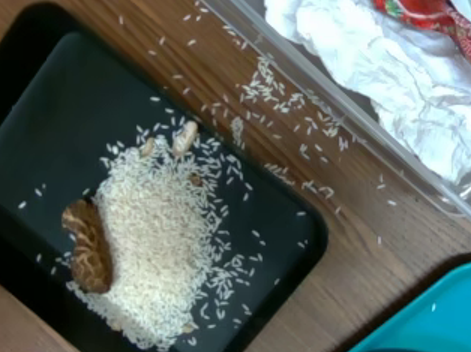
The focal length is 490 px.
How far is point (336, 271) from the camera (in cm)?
36.6
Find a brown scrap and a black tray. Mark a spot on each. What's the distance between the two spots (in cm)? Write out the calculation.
Brown scrap: pixel (92, 262), depth ≈ 35.6 cm
Black tray: pixel (57, 102), depth ≈ 37.3 cm
Difference across the image ≈ 12.6 cm
Depth difference = 37.3 - 35.6 = 1.7 cm
Distance = √(difference across the image² + depth difference²) = √(12.6² + 1.7²) = 12.7 cm
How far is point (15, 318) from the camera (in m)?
0.389
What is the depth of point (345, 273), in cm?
36.5
